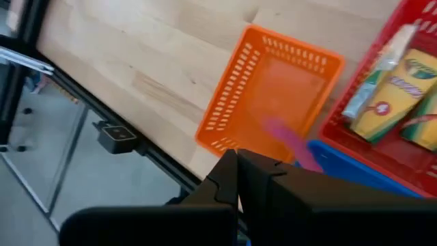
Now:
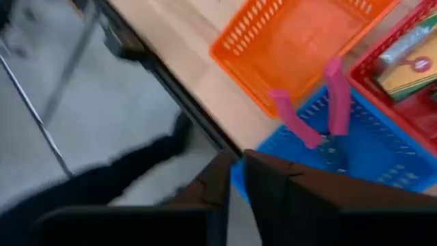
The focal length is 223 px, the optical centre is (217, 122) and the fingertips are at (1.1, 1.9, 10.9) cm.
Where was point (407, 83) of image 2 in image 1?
[377, 125]
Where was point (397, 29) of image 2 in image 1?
[350, 85]
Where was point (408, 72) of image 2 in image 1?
[374, 117]
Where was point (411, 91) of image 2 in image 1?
[384, 132]
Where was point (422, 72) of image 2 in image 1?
[385, 114]
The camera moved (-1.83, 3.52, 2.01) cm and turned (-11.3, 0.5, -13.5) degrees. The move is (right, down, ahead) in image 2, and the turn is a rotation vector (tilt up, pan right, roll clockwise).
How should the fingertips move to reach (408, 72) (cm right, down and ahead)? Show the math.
In image 1: (374, 117)
Lens distortion: small
Without the rotation = (374, 117) rotated by (11.3, -0.5, 13.5) degrees = (374, 110)
Parallax in y = 110 - 72 = 38 px
Pixels from centre = 110 - 122 = -12 px
Depth = (focal length · move down - pixels from centre · move ahead) / parallax = (223 · 3.52 - (-12) · 2.01) / 38 = (784.96 - (-24.12)) / 38 = 809.08 / 38 = 21.3 cm
Right of the camera ≈ 18.5 cm
Down from the camera ≈ -4.8 cm
Offset = (right, down, depth) - fingertips = (18.5, -4.8, 21.3) - (1.1, 1.9, 10.9) = (17.4, -6.7, 10.4) cm
If I closed now, would that point be between the fingertips? no
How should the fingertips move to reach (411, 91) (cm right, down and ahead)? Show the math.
In image 1: (384, 132)
Lens distortion: small
Without the rotation = (384, 132) rotated by (11.3, -0.5, 13.5) degrees = (378, 127)
Parallax in y = 127 - 91 = 36 px
Pixels from centre = 127 - 122 = 5 px
Depth = (focal length · move down - pixels from centre · move ahead) / parallax = (223 · 3.52 - 5 · 2.01) / 36 = (784.96 - 10.05) / 36 = 774.91 / 36 = 21.5 cm
Right of the camera ≈ 19.0 cm
Down from the camera ≈ -3.0 cm
Offset = (right, down, depth) - fingertips = (19.0, -3.0, 21.5) - (1.1, 1.9, 10.9) = (17.9, -4.9, 10.6) cm
If I closed now, would that point be between the fingertips? no
